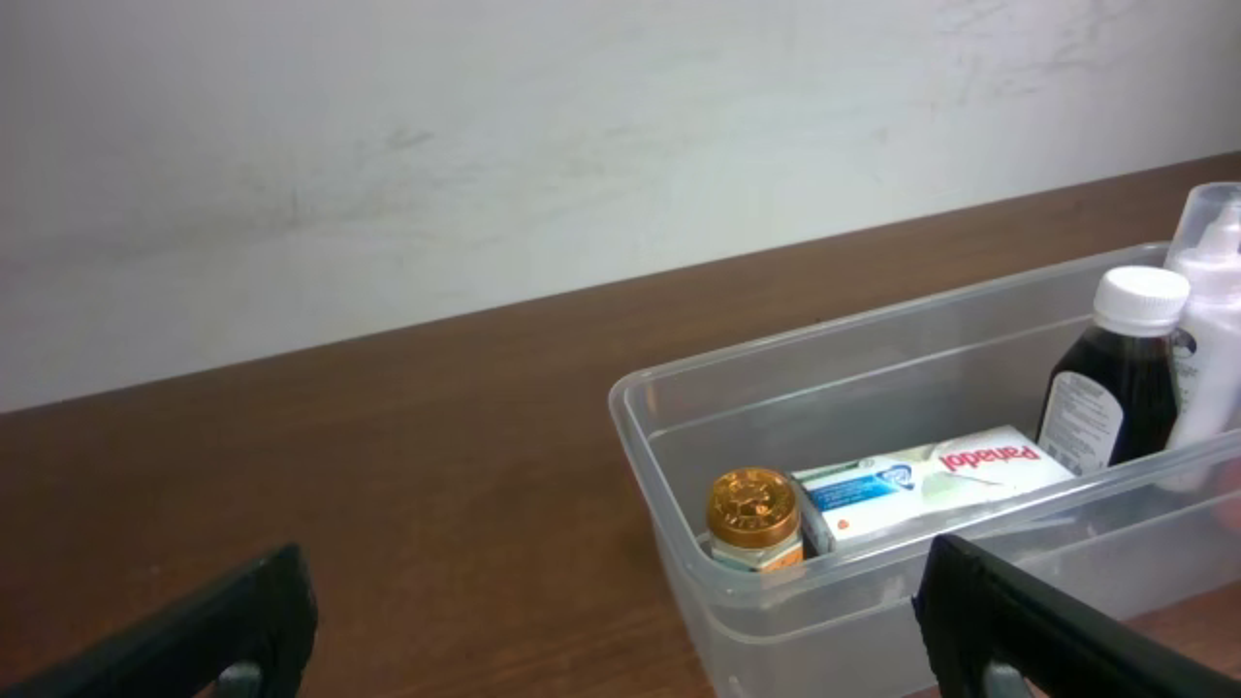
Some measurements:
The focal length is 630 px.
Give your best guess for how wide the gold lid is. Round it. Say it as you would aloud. four centimetres
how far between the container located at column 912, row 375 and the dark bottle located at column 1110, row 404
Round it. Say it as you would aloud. eight centimetres
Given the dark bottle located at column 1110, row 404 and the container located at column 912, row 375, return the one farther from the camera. the container
